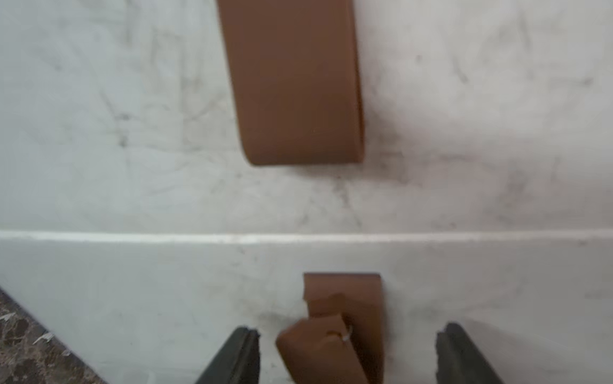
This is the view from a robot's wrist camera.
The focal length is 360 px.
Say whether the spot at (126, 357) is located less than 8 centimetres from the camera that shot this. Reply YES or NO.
NO.
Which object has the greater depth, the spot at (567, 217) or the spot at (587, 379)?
The spot at (587, 379).
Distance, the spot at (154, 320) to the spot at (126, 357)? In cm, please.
3.4 centimetres.
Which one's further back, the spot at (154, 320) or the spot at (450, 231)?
The spot at (154, 320).
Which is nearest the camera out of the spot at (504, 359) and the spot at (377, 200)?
The spot at (377, 200).
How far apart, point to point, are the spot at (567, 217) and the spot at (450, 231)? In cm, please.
2.4 centimetres.
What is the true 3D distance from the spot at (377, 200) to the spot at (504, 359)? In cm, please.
6.7 centimetres.
